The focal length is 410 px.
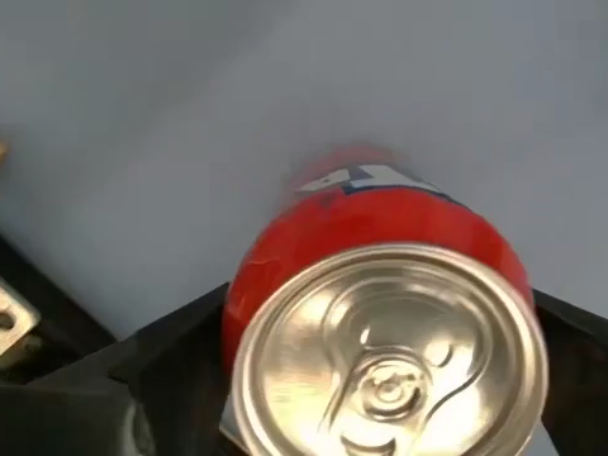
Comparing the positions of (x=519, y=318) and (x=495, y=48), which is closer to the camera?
(x=519, y=318)

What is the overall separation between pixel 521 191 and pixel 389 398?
0.431 ft

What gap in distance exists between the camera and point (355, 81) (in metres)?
0.159

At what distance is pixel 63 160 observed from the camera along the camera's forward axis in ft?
0.546

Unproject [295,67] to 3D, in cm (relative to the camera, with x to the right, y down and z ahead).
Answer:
(-0.3, -6.1, 15.8)

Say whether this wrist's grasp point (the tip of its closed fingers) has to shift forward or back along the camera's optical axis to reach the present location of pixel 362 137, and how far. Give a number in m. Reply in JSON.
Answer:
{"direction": "forward", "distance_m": 0.056}

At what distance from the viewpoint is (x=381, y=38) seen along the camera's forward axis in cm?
15.5

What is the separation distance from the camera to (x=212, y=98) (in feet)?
0.527

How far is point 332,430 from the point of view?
0.079m

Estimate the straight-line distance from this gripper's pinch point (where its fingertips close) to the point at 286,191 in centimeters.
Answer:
7.5

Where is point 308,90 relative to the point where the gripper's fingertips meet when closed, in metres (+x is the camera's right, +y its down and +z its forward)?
(-0.016, -0.074, 0.052)

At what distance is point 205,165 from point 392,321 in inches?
4.55

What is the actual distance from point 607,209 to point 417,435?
0.156 meters

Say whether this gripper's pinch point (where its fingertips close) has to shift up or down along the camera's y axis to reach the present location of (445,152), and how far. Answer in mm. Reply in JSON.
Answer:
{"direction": "up", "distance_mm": 51}

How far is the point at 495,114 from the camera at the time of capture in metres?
0.162

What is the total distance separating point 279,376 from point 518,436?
4.8 cm

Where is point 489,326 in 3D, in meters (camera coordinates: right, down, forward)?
(0.035, 0.018, 0.074)

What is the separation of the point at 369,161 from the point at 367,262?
104 millimetres

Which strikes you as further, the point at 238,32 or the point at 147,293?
the point at 147,293

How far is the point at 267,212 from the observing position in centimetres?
17.2

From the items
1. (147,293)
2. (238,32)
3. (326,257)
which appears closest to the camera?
(326,257)

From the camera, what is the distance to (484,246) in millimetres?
74

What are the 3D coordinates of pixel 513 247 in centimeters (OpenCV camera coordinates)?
(9.4, 0.9, 17.7)

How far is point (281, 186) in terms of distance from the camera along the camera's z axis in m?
0.169

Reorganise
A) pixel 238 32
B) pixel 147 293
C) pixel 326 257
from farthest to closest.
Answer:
pixel 147 293 > pixel 238 32 > pixel 326 257

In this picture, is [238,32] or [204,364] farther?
[238,32]

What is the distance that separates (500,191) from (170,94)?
14.0 cm
